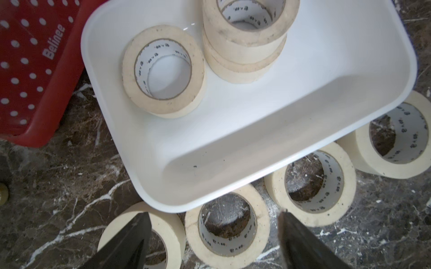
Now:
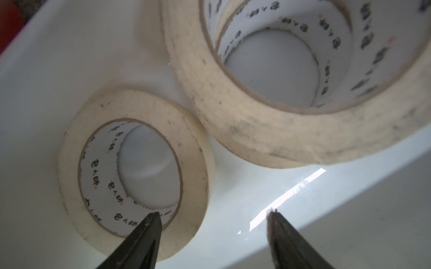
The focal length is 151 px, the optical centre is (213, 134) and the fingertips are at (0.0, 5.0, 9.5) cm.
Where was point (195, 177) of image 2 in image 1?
[198, 72]
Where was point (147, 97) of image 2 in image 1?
[181, 31]
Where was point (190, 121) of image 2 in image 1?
[200, 47]
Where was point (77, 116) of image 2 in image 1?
[142, 32]
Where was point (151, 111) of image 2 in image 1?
[182, 38]
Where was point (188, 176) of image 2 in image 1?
[194, 71]
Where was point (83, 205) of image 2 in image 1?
[134, 78]
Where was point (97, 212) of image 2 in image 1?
[139, 85]
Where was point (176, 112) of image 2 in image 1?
[194, 40]
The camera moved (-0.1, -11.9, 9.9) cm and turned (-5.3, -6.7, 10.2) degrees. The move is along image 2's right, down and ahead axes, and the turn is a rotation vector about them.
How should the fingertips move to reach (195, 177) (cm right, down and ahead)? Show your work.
In image 1: (198, 72)
Lens distortion: small, but non-square pixels can throw off triangulation
Depth by eye ≈ 9.6 cm
Right of the camera ≈ -1.2 cm
Down from the camera ≈ 2.6 cm
From the fingertips = (right, down, depth) − fingertips = (-1.2, 2.6, 9.6) − (0.0, 5.0, 9.5) = (-1.2, -2.4, 0.1) cm
Between the fingers? no
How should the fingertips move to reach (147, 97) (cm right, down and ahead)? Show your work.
In image 1: (181, 31)
Lens distortion: small, but non-square pixels can throw off triangulation
Depth by eye ≈ 9.8 cm
Right of the camera = (x − centre x) × depth / focal length = (147 − 213) × 9.8 / 151 = -4.3 cm
Down from the camera = (y − centre y) × depth / focal length = (97 − 134) × 9.8 / 151 = -2.4 cm
From the fingertips = (right, down, depth) − fingertips = (-4.3, -2.4, 9.8) − (0.0, 5.0, 9.5) = (-4.3, -7.4, 0.3) cm
Between the fingers? no
